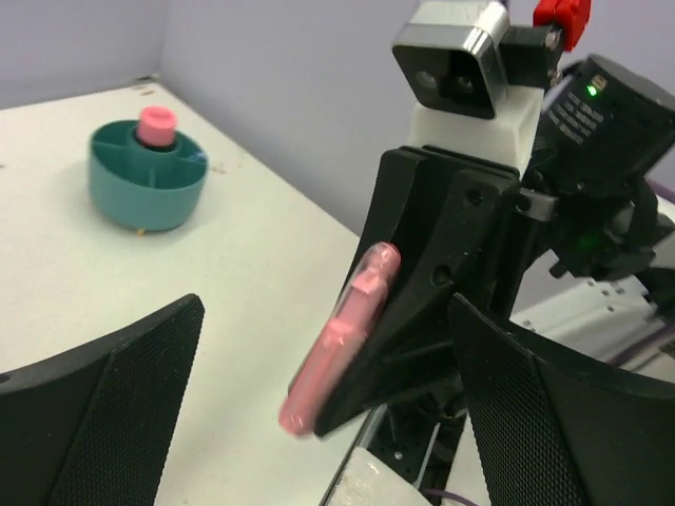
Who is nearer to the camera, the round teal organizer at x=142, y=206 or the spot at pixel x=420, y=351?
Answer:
The spot at pixel x=420, y=351 is closer.
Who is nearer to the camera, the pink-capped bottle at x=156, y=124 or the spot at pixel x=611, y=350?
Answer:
The pink-capped bottle at x=156, y=124 is closer.
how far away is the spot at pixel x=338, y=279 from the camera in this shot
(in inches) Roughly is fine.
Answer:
Approximately 27 in.
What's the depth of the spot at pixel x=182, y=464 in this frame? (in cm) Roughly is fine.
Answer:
41 cm.
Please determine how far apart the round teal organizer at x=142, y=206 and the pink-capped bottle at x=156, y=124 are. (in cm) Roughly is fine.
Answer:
It's about 10 cm.
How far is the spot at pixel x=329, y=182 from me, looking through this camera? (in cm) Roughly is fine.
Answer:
Estimated at 82 cm.
